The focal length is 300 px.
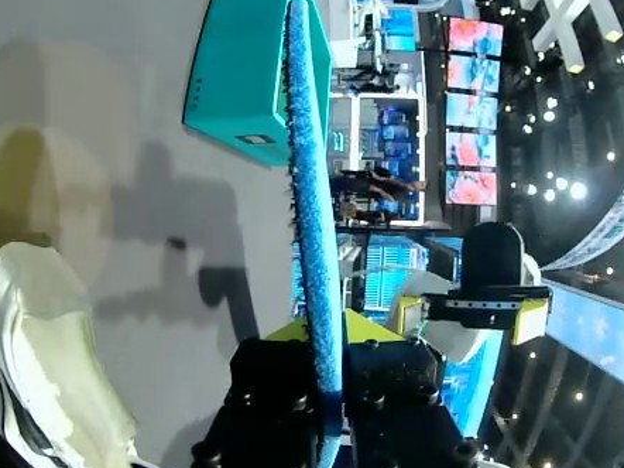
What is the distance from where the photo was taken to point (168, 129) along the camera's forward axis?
1.137ft

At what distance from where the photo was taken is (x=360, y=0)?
161.29 inches

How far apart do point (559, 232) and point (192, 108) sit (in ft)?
19.267

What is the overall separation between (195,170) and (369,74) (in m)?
6.321

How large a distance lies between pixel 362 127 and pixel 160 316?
6.413m

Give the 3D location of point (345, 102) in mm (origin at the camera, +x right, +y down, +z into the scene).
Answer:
(651, -2725, 5773)

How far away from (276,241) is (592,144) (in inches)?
212.27

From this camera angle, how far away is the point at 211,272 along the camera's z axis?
48.8 cm

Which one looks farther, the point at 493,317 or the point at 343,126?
the point at 343,126

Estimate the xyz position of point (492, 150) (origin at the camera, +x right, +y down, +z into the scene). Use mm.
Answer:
(4017, -1815, 5637)

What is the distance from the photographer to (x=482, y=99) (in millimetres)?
5492

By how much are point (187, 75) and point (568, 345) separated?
5.711 meters

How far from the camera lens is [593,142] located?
10.068 feet

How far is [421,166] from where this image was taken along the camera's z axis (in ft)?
19.878

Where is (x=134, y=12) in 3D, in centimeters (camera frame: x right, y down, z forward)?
(-21.5, -23.9, 22.4)

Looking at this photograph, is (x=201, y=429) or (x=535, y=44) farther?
(x=535, y=44)

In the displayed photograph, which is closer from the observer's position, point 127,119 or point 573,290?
point 127,119

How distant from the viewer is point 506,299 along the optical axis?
0.232 metres

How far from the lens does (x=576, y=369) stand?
122.82 inches

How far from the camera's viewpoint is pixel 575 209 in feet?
11.910

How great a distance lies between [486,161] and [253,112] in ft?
22.345

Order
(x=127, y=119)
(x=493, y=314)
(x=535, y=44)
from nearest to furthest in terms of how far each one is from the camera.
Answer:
(x=493, y=314) < (x=127, y=119) < (x=535, y=44)

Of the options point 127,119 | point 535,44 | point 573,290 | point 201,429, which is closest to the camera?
point 127,119
